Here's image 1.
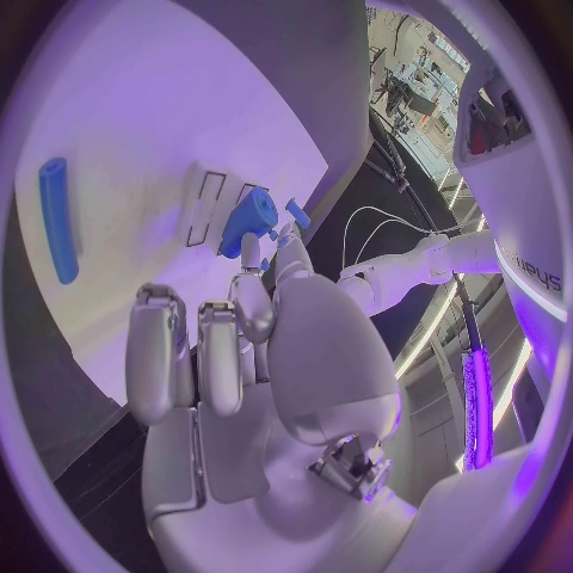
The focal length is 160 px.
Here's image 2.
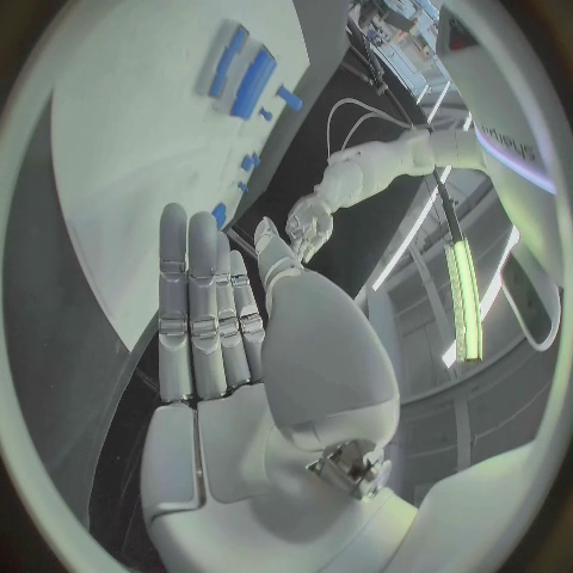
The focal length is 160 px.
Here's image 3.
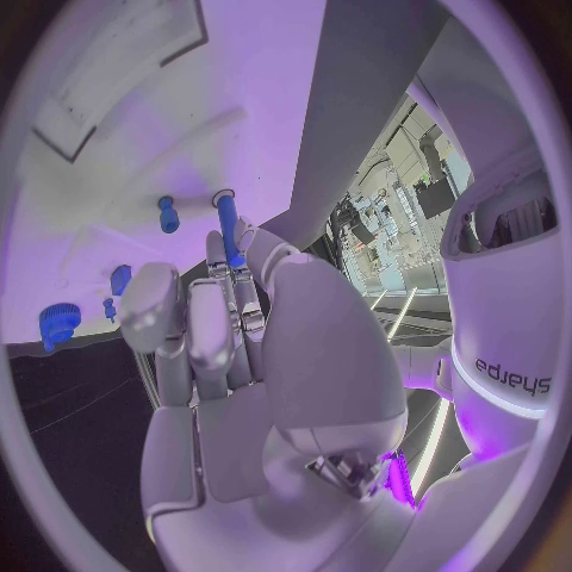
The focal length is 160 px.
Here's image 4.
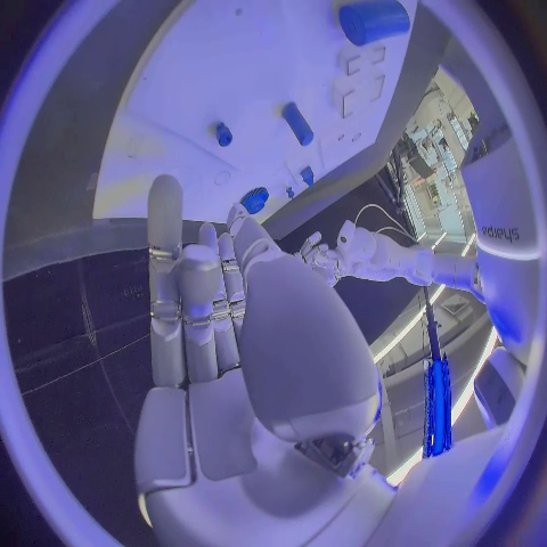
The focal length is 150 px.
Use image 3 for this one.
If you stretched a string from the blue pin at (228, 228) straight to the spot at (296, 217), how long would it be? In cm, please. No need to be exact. Around 19 cm.
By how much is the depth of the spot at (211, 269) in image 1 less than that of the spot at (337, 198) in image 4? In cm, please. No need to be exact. 50 cm.
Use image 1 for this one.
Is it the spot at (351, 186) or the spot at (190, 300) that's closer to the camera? The spot at (190, 300).
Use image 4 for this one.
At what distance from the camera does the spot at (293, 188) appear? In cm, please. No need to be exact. Around 34 cm.
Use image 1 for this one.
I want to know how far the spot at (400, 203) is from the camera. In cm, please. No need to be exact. Around 57 cm.
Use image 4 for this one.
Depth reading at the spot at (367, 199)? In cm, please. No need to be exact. Around 67 cm.
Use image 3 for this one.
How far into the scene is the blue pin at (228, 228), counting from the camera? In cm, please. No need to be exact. Around 13 cm.
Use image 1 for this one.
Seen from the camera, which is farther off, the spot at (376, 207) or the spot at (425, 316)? The spot at (425, 316).
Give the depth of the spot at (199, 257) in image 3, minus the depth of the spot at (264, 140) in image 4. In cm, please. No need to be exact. 4 cm.
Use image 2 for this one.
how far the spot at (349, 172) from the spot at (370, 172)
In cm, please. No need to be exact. Around 6 cm.
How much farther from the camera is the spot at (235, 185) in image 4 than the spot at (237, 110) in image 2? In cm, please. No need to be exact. 10 cm.
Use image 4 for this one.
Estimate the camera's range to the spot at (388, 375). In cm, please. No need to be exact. Around 216 cm.
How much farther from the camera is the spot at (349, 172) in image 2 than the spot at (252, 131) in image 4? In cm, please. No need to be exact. 18 cm.
